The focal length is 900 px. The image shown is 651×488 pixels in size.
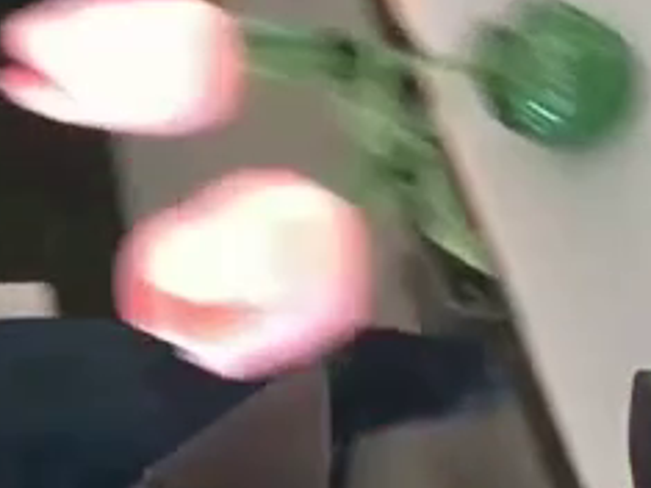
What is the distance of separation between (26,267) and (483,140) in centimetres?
202.3

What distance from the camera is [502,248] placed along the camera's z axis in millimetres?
487

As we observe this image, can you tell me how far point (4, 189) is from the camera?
2408mm

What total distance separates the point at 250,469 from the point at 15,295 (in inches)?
91.09

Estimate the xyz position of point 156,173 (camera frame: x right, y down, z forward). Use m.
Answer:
(-0.464, -0.196, 2.547)

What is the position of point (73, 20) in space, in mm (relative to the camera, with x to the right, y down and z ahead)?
(-52, -47, 193)

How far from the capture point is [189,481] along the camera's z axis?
75mm

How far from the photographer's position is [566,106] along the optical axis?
40.8cm

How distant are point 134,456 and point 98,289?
1.640 meters

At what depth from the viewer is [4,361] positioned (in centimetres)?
85.0

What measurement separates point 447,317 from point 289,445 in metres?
0.382

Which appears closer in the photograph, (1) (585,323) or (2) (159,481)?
(2) (159,481)

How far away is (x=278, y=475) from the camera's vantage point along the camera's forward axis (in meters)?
0.078

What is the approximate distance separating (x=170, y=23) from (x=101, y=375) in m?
0.738

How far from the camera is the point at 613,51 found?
16.21 inches

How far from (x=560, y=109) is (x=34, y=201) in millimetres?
2222

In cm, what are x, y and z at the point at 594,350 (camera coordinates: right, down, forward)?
(13.3, 5.3, 43.3)

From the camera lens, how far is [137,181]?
8.636 feet

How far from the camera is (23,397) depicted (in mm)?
834
